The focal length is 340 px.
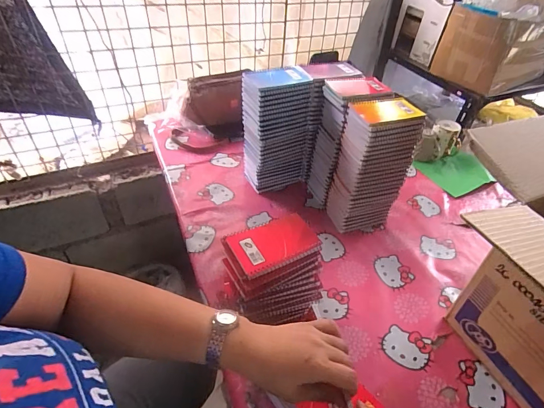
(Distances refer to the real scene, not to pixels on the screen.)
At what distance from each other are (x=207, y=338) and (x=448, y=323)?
1.550ft

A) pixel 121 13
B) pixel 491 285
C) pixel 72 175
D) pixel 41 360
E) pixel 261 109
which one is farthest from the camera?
pixel 72 175

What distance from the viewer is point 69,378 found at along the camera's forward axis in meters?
0.274

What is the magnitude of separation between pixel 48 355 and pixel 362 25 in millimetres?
1362

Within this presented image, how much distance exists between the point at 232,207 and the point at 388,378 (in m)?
0.494

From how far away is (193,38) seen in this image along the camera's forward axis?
105.3cm

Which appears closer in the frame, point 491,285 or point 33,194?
point 491,285

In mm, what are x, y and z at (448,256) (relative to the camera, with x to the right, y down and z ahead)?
(401, 118, 734)

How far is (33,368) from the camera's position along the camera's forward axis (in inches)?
10.24

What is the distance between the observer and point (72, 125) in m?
1.065

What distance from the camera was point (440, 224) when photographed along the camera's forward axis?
2.691ft

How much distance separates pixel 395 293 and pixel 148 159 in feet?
3.158

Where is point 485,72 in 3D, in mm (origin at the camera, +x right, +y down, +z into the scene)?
(642, -394, 964)

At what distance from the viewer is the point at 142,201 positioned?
125.8 centimetres

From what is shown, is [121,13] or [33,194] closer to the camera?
[121,13]

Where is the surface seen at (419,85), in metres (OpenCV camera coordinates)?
(0.681, -0.547, 1.500)

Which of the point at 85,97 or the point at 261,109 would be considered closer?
the point at 261,109

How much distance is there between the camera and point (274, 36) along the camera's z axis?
1.163 metres

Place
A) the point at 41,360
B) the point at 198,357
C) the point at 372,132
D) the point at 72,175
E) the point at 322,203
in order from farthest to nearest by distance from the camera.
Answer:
the point at 72,175
the point at 322,203
the point at 372,132
the point at 198,357
the point at 41,360

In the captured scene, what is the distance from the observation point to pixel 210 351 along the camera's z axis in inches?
14.39

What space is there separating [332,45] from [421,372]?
1.147 m

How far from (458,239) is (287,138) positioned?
0.478 m

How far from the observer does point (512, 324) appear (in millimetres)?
484
